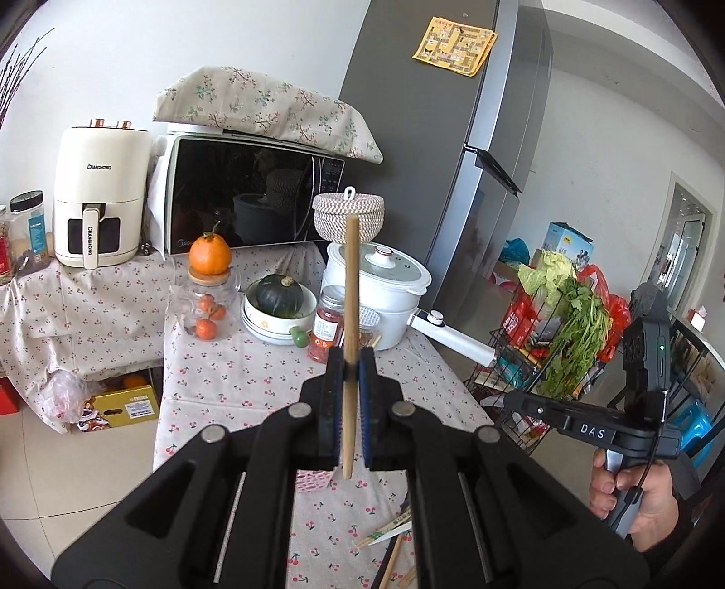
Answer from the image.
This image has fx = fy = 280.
The physical width of the green squash near <280, 297> comes out to 9.8 centimeters.
The green squash near <280, 297> and the tall grey refrigerator near <456, 140> differ in depth, and the closer of them is the green squash.
